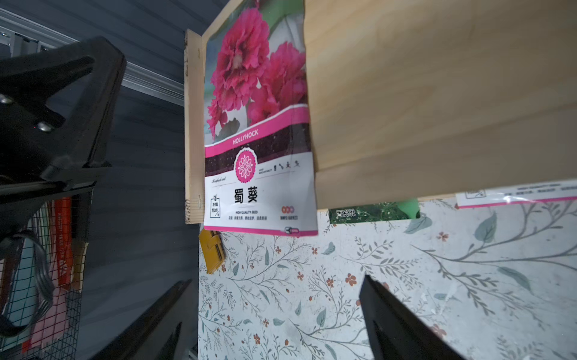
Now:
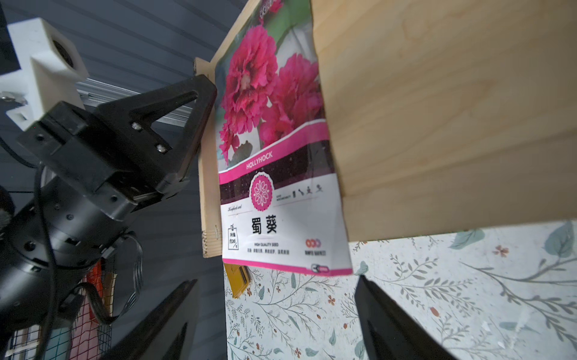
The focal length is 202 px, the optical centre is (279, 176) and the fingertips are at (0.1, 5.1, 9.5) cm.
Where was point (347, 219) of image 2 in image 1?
[318, 190]
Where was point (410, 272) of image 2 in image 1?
[369, 252]
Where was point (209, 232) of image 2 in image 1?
[192, 201]
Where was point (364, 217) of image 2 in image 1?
[331, 189]
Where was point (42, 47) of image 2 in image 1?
out of view
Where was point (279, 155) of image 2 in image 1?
[264, 133]
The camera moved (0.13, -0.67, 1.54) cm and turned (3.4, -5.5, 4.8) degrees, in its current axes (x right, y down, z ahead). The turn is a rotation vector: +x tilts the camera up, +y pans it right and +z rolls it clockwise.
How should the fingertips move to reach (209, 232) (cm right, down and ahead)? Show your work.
Same point in image 1: (192, 201)
Lens distortion: small, but non-square pixels can throw off triangulation
Depth by eye ~ 16.5 cm
Right of the camera ~ -5.7 cm
Down from the camera ~ 4.3 cm
Offset = (right, down, depth) - fingertips = (-5.7, 4.3, 16.5) - (0.1, 5.1, 9.5) = (-5.8, -0.8, 7.0) cm
Between the fingers? no
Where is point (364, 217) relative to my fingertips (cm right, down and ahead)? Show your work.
Same point in image 1: (331, 189)
Lens distortion: small, but non-square pixels can throw off triangulation
Depth by eye ~ 8.7 cm
Right of the camera = (x - centre x) * depth / focal length = (364 - 279) * 8.7 / 202 = 3.7 cm
Down from the camera = (y - centre y) * depth / focal length = (217 - 176) * 8.7 / 202 = 1.8 cm
Offset = (right, down, depth) - fingertips = (3.7, 1.8, 8.7) - (0.1, 5.1, 9.5) = (3.6, -3.3, -0.8) cm
Between the fingers? no
